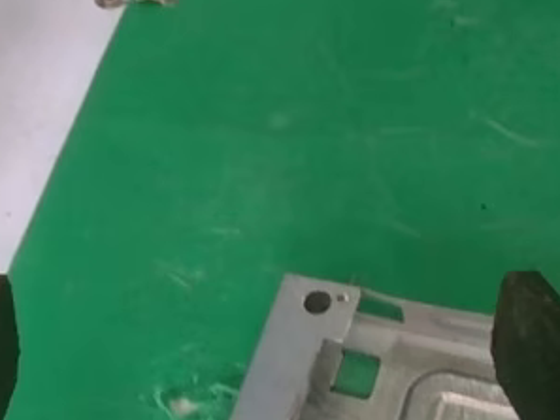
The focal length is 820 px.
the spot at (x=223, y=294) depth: 28 cm
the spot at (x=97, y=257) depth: 30 cm
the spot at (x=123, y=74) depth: 35 cm
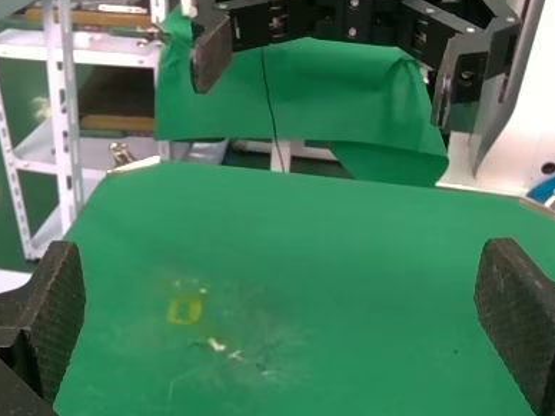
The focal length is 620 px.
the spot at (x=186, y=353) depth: 55 cm
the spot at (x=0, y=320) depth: 12 cm
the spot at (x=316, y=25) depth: 34 cm
